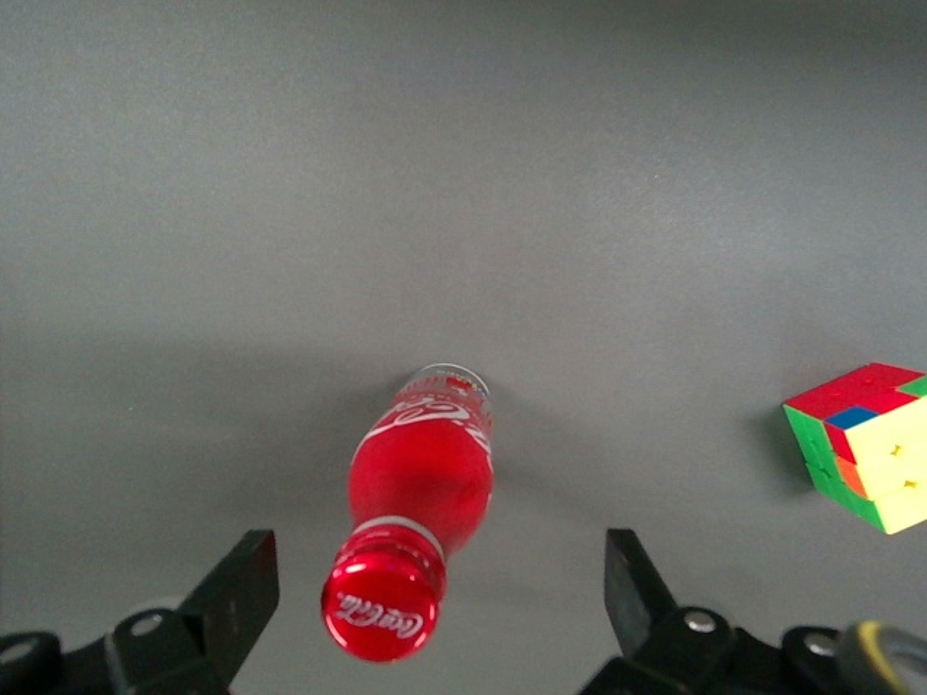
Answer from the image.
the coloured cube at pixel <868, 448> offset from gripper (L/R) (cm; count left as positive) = -19.7
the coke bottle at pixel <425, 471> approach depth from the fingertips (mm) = 18
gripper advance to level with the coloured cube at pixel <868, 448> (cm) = 10.7
